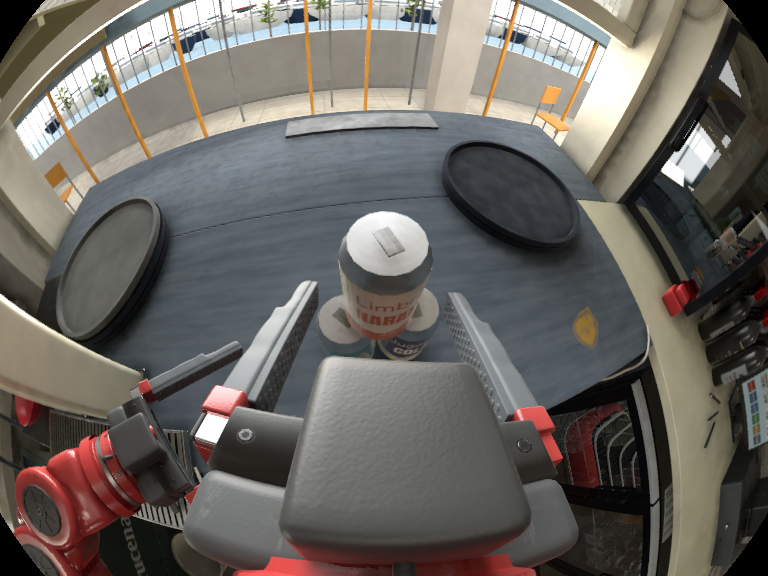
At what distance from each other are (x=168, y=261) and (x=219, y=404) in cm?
52.6

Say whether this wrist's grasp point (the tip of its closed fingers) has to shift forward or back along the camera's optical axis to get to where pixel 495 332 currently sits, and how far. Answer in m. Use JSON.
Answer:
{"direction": "forward", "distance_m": 0.225}

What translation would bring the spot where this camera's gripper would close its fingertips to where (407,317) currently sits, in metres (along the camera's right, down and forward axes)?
(0.021, 0.018, 0.054)

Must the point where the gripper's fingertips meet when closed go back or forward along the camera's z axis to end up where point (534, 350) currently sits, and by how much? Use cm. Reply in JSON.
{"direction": "forward", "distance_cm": 21.3}

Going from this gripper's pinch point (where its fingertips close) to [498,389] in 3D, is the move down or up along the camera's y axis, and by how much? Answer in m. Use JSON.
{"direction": "down", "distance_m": 0.030}

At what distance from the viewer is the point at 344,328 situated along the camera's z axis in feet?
0.860

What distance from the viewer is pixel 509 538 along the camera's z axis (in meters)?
0.020

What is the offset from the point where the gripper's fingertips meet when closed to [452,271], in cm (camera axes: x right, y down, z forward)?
(11.7, -3.5, 27.5)

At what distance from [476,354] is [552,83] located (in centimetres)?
558.2

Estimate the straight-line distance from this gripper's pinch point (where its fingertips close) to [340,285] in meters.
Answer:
0.256

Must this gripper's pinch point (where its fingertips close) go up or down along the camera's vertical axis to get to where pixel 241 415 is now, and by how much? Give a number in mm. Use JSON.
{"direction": "down", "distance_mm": 25}

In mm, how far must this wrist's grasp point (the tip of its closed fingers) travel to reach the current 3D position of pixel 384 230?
46

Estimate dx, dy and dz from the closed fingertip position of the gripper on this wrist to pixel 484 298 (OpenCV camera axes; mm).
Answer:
(167, 10, 254)

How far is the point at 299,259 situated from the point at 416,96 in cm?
376.3

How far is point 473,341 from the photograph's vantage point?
0.381ft

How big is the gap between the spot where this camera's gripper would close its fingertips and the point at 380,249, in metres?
0.031

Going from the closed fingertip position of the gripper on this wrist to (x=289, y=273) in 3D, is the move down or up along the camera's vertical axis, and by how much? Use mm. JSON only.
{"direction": "up", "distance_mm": 31}

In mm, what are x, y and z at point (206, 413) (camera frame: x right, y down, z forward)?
(-53, 38, 62)

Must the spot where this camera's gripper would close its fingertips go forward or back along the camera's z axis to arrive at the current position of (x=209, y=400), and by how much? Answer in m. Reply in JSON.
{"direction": "back", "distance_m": 0.104}

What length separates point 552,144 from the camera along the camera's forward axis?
2.494 feet
